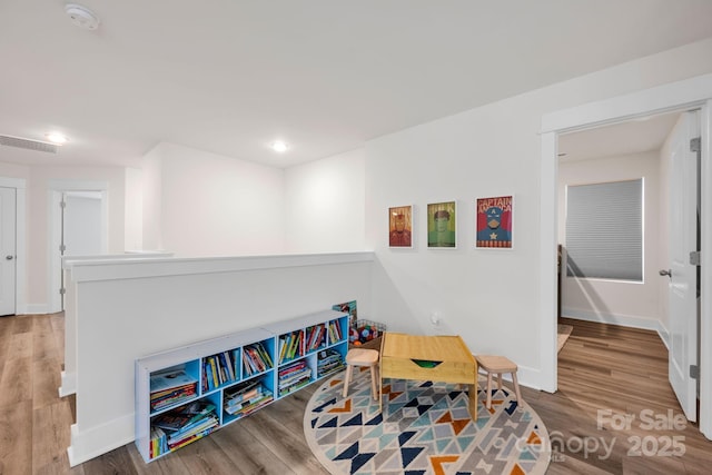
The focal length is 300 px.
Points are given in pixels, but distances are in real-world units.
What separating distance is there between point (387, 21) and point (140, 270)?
2.16m

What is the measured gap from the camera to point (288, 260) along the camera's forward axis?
277cm

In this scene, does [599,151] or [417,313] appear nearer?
[417,313]

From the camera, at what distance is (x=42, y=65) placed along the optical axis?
208cm

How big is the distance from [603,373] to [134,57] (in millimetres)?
4601

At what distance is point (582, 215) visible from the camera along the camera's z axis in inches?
183

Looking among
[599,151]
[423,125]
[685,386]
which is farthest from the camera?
[599,151]

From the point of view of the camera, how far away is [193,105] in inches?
108

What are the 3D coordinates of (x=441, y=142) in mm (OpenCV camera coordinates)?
(876, -974, 3049)

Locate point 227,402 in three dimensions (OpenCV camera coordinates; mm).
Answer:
(-936, 1200, 2158)

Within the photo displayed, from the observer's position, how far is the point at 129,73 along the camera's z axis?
2207 mm

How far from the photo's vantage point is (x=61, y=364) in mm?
3023

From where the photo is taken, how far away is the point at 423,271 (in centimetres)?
319

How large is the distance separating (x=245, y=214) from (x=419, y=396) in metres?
3.49

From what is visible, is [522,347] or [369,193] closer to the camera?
[522,347]

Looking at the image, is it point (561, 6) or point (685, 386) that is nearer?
point (561, 6)

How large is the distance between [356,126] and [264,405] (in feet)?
9.15

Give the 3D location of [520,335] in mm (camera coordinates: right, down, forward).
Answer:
(1416, 845, 2555)

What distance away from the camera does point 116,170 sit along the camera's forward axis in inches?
203

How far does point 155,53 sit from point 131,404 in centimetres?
230

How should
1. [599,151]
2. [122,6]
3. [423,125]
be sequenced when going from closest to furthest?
1. [122,6]
2. [423,125]
3. [599,151]

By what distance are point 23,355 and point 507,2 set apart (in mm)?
5361

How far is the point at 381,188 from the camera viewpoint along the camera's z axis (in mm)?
3578
